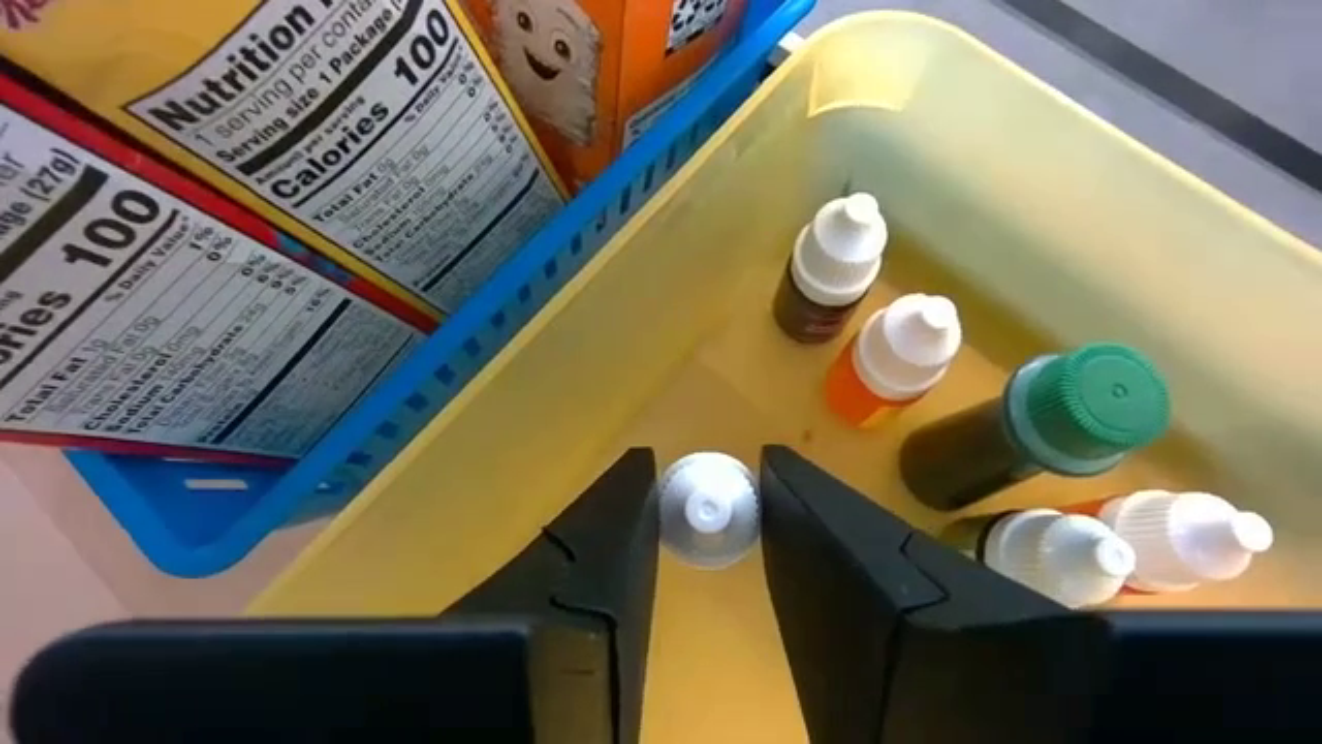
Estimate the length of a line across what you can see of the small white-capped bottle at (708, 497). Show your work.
Actual span ≈ 1.7 cm
Opposite edges: (708, 453), (708, 567)
Span in the image = 567 − 453 = 114 px
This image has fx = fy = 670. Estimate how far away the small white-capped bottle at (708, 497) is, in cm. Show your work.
Distance = focal length × actual span / span in the image = 670 × 1.7 / 114 = 10.0 cm
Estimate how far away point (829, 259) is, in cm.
12.8
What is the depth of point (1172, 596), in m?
0.14
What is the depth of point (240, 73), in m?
0.07
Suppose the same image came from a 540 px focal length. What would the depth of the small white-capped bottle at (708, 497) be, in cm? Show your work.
Distance = focal length × actual span / span in the image = 540 × 1.7 / 114 = 8.1 cm
